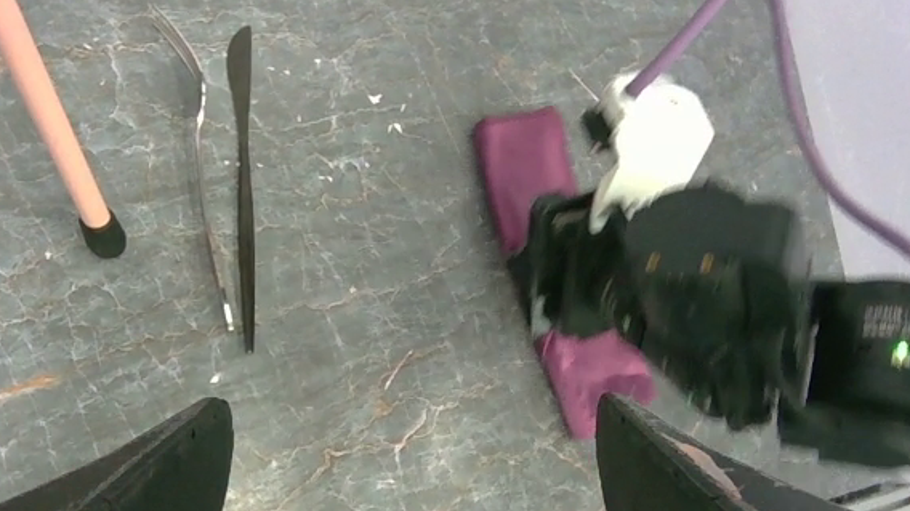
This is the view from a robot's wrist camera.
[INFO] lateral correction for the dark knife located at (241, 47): Left
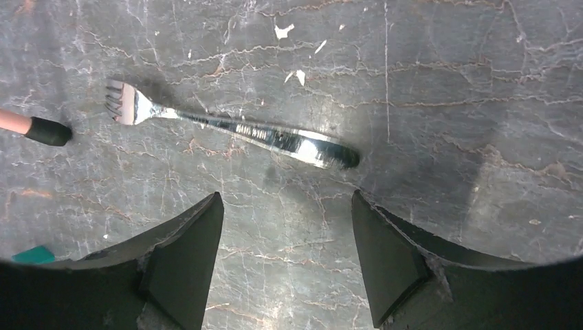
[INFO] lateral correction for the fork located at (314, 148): Right
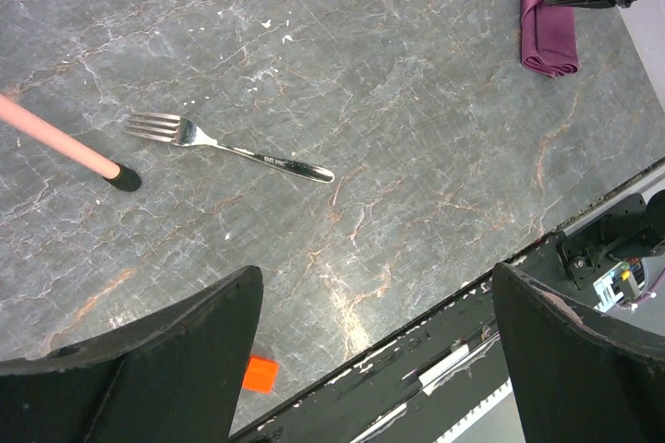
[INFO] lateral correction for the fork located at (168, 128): Left
